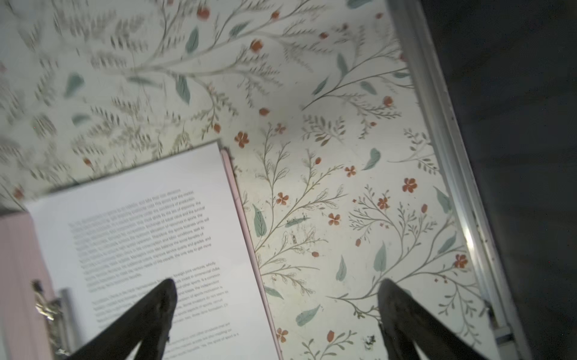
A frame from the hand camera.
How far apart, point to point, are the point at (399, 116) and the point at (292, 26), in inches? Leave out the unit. 6.3
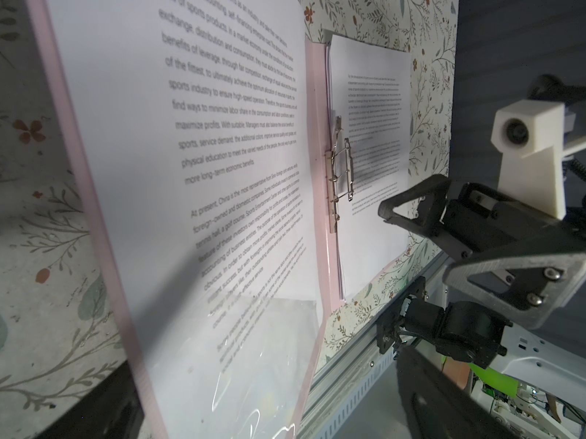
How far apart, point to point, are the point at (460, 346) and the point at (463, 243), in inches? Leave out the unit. 9.9
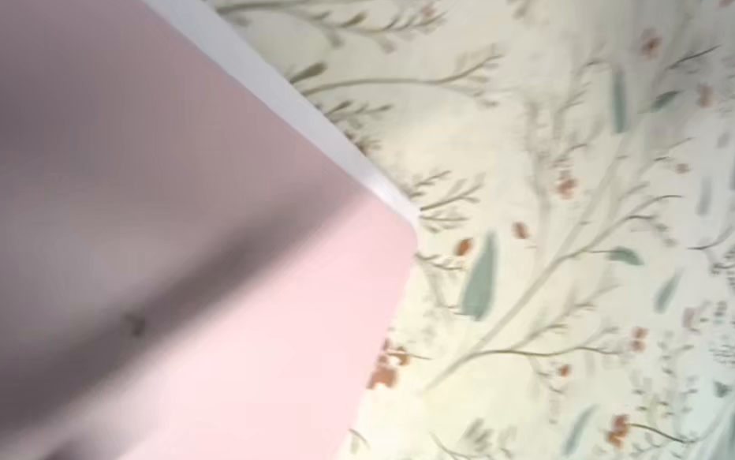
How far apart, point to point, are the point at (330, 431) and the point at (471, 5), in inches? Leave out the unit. 5.5
